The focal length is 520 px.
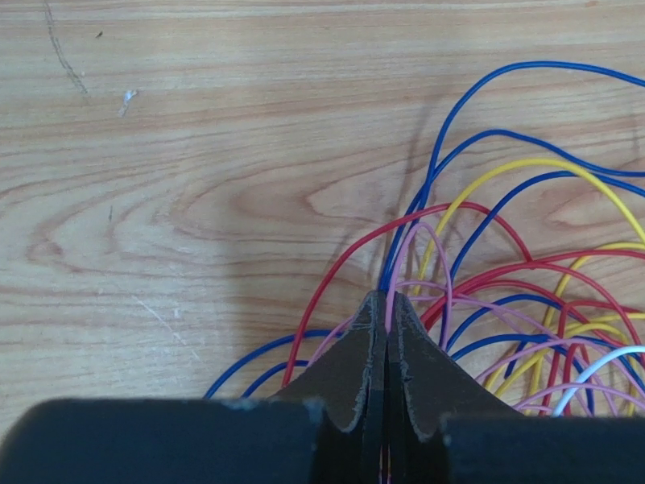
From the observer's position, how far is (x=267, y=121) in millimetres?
160

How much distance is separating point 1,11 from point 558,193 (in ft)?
0.571

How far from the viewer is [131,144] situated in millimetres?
156

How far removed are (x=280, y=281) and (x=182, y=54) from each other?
7.2 centimetres

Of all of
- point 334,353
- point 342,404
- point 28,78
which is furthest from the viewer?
point 28,78

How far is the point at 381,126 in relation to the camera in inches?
6.46

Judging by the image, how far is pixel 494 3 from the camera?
6.52 inches

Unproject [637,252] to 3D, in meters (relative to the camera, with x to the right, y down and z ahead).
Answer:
(0.114, 0.004, 0.175)

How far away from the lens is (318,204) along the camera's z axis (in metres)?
0.163

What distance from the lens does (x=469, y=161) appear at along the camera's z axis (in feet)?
0.551

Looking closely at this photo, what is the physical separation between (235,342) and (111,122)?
7.3cm

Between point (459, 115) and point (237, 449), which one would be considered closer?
point (237, 449)

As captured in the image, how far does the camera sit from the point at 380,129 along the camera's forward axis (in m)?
0.164

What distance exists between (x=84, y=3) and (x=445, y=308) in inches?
5.38

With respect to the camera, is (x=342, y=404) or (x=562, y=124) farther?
(x=562, y=124)

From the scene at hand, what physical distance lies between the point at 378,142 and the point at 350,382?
0.098 metres

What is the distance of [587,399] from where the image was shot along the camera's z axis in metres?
0.176

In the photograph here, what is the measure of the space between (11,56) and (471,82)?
133mm

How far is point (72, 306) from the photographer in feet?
0.516

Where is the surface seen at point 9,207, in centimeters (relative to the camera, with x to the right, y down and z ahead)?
(-8.5, -0.9, 15.4)

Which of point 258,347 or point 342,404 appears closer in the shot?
point 342,404

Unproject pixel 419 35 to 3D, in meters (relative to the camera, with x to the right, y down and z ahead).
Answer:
(0.031, -0.066, 0.164)

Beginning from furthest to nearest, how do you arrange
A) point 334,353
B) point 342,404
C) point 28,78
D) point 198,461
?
point 28,78
point 334,353
point 342,404
point 198,461
